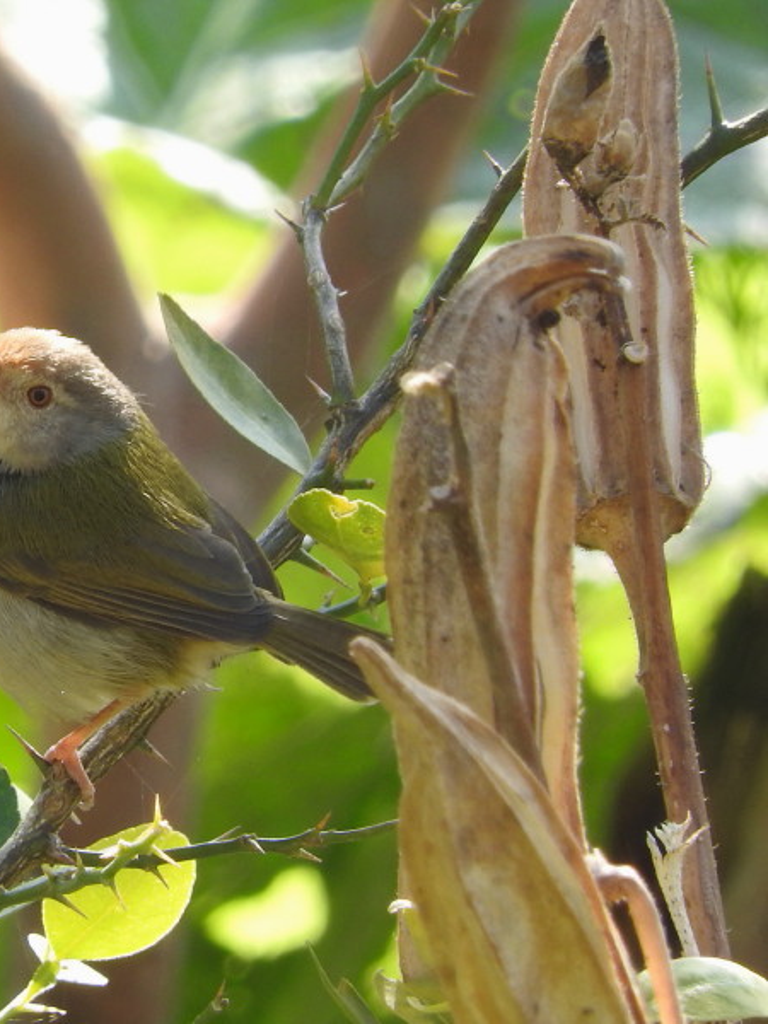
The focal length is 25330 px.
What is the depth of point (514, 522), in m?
1.92
